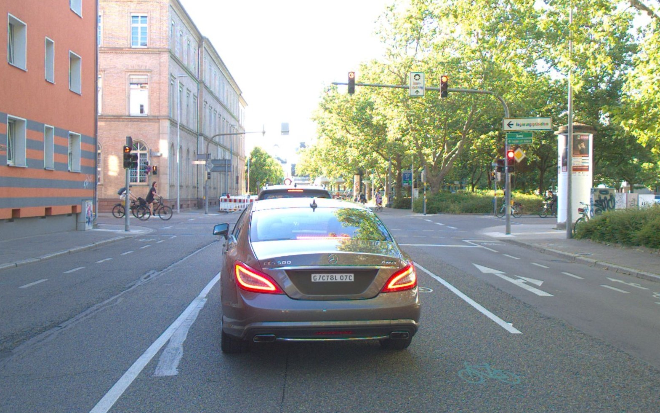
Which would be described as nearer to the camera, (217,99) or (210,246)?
(210,246)

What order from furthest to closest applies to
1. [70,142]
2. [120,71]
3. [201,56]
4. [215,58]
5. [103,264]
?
[215,58] > [201,56] > [120,71] > [70,142] > [103,264]

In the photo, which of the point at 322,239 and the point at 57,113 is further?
the point at 57,113

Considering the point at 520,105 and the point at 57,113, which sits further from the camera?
the point at 520,105

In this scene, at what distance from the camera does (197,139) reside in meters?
55.8

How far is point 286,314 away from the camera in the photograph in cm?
556

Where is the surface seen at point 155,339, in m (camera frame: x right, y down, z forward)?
(-1.85, 1.34, 7.22)

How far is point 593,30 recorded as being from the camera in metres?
18.6

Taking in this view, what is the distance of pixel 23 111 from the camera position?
65.5 ft

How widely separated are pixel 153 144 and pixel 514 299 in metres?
36.9

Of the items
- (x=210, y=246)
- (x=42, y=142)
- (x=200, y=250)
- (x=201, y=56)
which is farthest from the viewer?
(x=201, y=56)

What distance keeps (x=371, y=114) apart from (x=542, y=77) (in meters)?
23.5

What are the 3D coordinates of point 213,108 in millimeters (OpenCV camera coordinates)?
(-10845, -8706, 62991)

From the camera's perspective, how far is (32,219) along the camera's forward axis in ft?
69.6

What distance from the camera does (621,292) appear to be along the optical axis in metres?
11.3

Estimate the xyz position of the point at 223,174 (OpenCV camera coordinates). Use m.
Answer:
(-11.47, -3.27, 72.84)

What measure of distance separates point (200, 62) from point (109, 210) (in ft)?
57.0

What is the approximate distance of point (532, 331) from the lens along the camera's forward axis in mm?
7785

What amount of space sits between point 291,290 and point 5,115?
52.8 ft

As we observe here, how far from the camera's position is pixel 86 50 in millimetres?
25703

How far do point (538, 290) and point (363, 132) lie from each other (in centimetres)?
5805

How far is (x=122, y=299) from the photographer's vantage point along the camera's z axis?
997cm

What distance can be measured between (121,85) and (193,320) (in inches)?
1517
